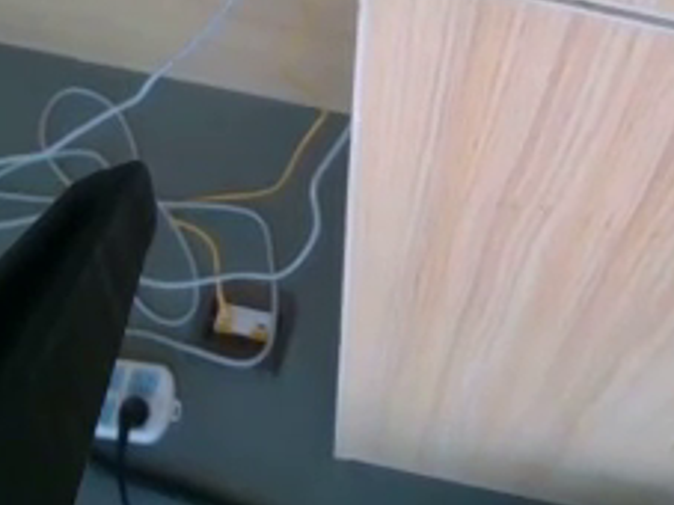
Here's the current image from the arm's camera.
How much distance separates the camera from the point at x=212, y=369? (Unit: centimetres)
The point at x=212, y=369 appears at a camera distance of 109.0 cm.

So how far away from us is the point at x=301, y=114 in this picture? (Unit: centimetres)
In this image, the depth of the point at x=301, y=114 is roughly 121.6 cm.

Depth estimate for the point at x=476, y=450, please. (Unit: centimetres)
From where the picture was taken, the point at x=476, y=450 is about 90.5 cm away.

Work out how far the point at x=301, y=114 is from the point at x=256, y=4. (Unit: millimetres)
The segment joining the point at x=301, y=114 and the point at x=256, y=4 has a length of 167 mm.

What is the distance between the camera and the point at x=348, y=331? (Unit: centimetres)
Relative to the camera, the point at x=348, y=331 sits at a depth of 73.1 cm.

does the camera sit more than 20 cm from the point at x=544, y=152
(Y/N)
Y

